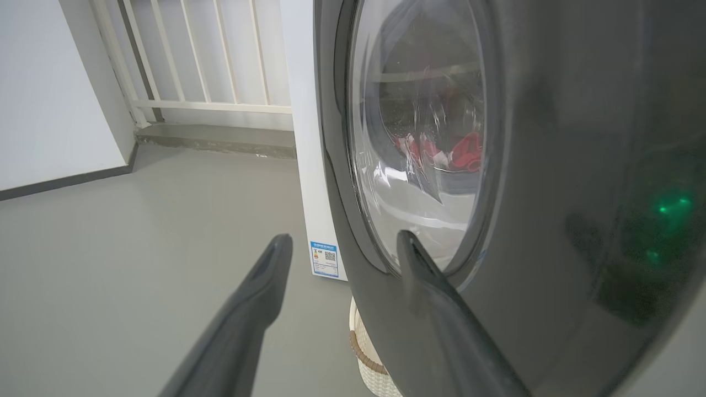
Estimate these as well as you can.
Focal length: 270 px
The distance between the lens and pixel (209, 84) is 139 centimetres.
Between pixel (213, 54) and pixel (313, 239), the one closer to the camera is pixel (313, 239).
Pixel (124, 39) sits 131 centimetres from the camera.
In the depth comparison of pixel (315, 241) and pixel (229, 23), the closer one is pixel (315, 241).
